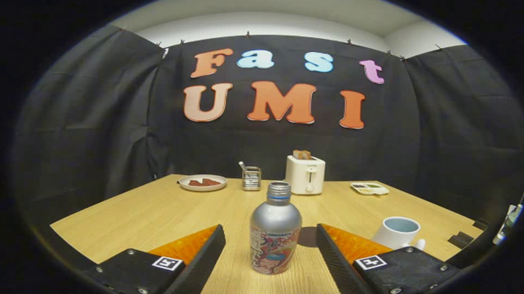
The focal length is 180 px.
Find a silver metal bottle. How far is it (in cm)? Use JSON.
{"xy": [276, 229], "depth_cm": 18.8}
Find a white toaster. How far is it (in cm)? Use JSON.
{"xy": [305, 174], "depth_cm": 59.5}
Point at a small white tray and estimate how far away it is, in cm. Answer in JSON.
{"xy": [370, 188], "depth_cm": 65.5}
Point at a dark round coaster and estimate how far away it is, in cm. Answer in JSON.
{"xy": [310, 236], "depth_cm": 32.6}
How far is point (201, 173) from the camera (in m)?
0.884
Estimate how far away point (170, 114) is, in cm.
84.3
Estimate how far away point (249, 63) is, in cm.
76.0
